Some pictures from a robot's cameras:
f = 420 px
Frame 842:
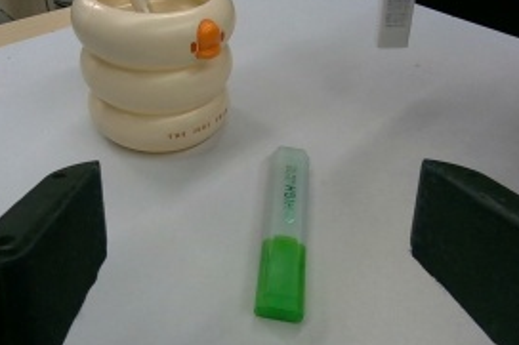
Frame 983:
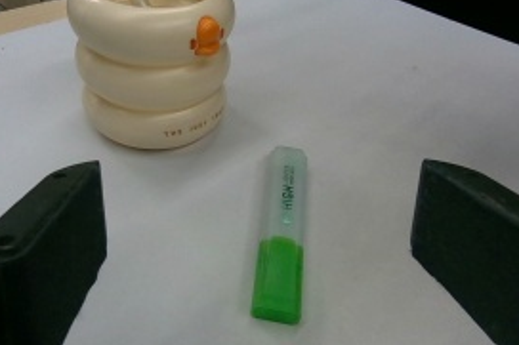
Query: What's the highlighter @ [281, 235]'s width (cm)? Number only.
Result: 2.3
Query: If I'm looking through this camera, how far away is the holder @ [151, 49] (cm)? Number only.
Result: 23.0
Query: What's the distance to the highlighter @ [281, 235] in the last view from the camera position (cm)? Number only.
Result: 22.7
